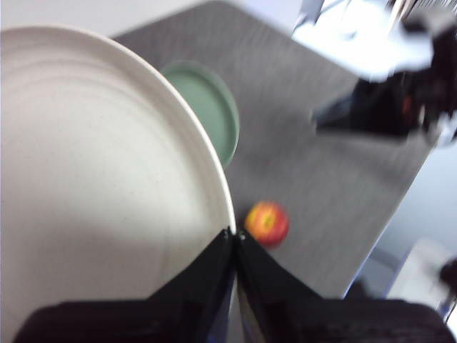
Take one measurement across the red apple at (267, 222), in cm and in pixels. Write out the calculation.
True size ≈ 6.7 cm
Endpoints: (252, 207), (283, 238)
Size in pixels = √((283 - 252)² + (238 - 207)²) = 44 px
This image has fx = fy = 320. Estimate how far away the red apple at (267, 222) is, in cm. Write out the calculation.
Depth = focal length · true size / size in pixels = 320 · 6.7 / 44 = 48.7 cm
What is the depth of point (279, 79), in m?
0.821
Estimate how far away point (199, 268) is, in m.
0.095
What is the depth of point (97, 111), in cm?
15.9
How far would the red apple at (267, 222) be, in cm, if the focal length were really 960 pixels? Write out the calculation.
Depth = focal length · true size / size in pixels = 960 · 6.7 / 44 = 146.2 cm
